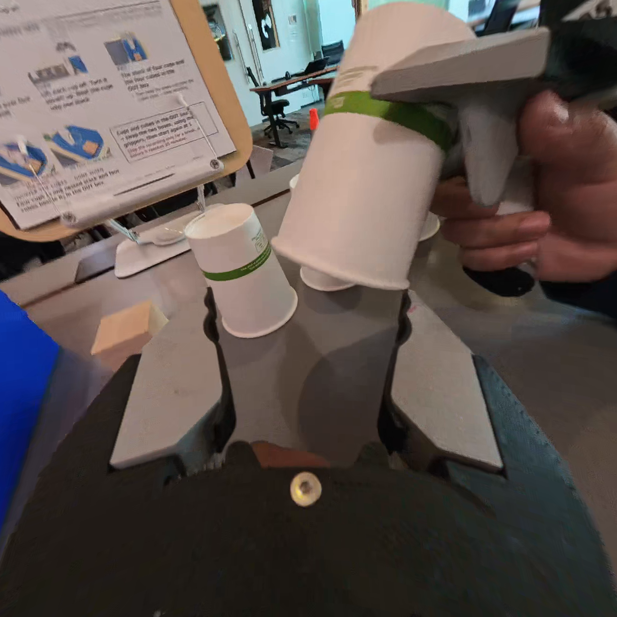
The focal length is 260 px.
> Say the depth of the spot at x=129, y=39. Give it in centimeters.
31.2 cm.
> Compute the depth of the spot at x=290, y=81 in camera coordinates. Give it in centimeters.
342.1 cm.
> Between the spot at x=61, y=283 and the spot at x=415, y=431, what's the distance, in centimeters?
61.3 cm.
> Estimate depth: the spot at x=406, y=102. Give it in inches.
4.0 in.
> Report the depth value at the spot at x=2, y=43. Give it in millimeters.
273 mm.
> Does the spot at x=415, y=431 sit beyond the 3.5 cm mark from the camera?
Yes.
